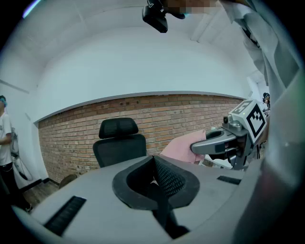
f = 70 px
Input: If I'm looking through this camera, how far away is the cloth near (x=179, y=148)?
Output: 17.5 centimetres.
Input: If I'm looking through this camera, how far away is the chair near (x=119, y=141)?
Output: 68.6 centimetres.
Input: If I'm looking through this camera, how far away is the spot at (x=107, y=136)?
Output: 57.5 centimetres.
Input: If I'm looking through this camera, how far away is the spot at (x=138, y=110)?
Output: 83.9 centimetres.
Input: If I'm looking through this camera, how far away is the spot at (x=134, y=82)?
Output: 71.0 centimetres.
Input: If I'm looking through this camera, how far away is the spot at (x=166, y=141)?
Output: 86.0 centimetres.
